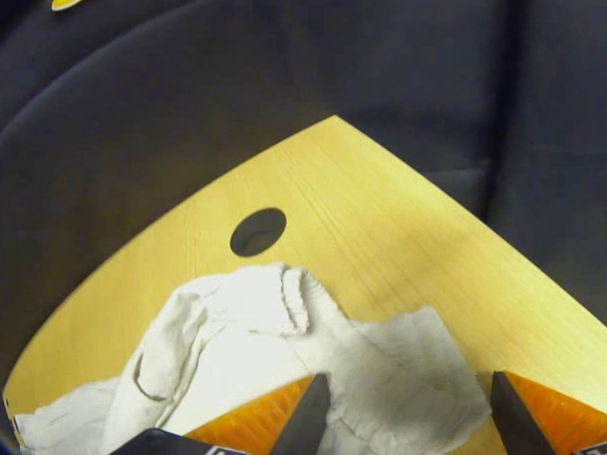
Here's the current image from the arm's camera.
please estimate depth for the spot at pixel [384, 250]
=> Roughly 21.5 cm.
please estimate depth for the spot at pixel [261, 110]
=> Roughly 35.1 cm.
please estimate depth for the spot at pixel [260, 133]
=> Roughly 37.0 cm.
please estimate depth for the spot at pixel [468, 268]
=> Roughly 17.8 cm.
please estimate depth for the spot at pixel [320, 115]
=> Roughly 37.6 cm.
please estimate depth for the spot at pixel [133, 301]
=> Roughly 31.0 cm.
